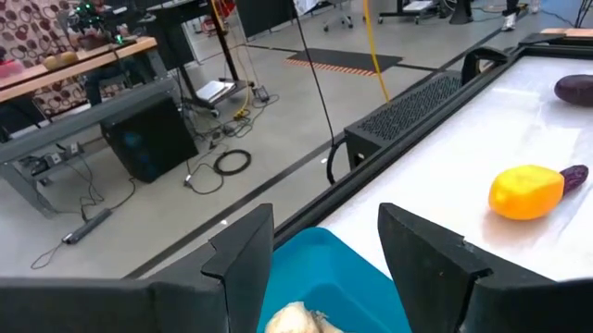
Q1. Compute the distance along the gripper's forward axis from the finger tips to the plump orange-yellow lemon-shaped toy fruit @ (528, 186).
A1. 0.16 m.

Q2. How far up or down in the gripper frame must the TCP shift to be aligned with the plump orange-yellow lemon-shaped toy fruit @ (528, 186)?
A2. Down: 0.06 m.

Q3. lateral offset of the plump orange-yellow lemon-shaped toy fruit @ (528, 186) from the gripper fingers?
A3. Right: 0.21 m.

